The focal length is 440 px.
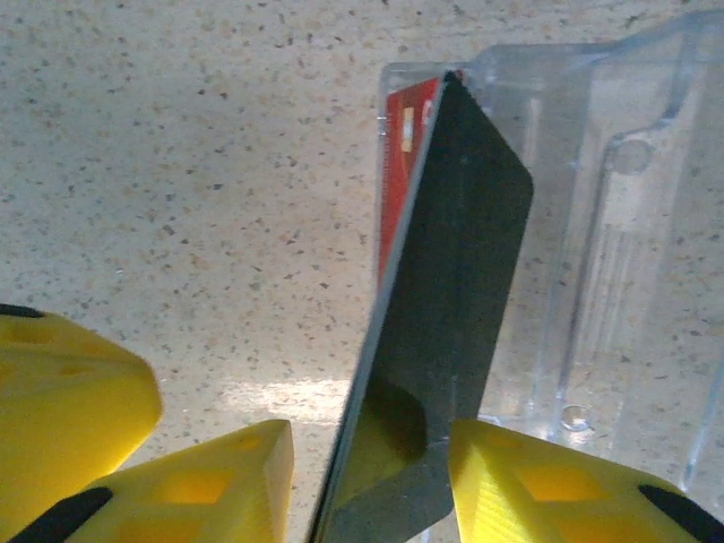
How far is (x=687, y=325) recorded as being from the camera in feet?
0.46

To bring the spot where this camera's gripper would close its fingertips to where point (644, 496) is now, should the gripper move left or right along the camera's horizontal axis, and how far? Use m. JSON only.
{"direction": "right", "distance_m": 0.037}

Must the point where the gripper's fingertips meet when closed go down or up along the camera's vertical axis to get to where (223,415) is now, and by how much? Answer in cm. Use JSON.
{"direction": "down", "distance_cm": 2.6}

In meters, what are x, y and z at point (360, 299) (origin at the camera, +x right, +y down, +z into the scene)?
(-0.001, 0.008, 0.161)

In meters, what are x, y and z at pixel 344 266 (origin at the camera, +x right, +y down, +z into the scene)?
(-0.007, -0.003, 0.159)

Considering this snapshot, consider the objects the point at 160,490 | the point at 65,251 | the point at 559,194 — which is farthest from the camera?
the point at 65,251

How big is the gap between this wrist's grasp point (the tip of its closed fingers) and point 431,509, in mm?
29

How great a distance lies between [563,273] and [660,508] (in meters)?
0.09

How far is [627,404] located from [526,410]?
0.109 ft

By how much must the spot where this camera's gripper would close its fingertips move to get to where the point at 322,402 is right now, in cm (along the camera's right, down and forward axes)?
(-1.8, 1.6, 8.5)

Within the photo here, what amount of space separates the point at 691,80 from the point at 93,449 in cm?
17.1

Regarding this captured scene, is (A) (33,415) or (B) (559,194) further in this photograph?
(B) (559,194)

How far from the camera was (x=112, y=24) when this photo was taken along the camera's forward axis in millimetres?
151

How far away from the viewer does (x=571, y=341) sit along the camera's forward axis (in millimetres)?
148

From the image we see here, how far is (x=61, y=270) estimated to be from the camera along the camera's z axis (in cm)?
18.8

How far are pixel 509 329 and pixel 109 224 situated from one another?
15.9 centimetres

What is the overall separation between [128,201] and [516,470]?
0.541 ft

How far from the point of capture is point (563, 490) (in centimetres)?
7.0

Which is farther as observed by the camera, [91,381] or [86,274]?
[86,274]

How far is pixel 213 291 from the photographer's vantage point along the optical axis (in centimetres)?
17.4

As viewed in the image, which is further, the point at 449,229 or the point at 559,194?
the point at 559,194

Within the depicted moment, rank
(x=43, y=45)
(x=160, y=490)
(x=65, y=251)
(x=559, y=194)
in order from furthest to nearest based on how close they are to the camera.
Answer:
(x=65, y=251) → (x=43, y=45) → (x=559, y=194) → (x=160, y=490)

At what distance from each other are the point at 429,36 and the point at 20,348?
13.1 centimetres

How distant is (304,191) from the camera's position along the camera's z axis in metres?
0.15

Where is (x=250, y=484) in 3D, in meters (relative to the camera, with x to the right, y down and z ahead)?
(-0.017, 0.031, 0.065)

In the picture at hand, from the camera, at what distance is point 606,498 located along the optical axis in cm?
6.0

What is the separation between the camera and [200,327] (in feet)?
0.59
